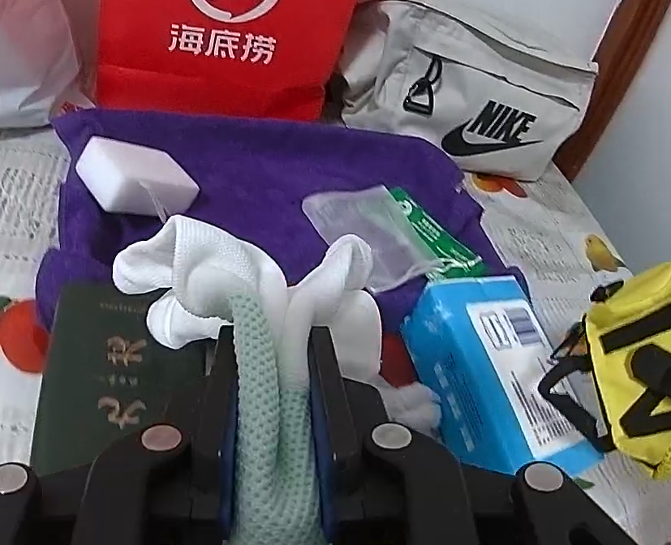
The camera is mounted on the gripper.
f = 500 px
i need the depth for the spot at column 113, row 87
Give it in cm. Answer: That's 40.9 cm.
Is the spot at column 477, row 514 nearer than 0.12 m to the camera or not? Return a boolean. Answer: true
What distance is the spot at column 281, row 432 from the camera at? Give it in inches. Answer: Approximately 3.7 in.
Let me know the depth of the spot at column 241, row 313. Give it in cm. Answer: Close to 11.6 cm.
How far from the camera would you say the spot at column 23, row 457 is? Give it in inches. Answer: 8.5 in, roughly.
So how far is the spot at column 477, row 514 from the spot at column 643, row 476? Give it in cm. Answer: About 40.2 cm, straight-line.
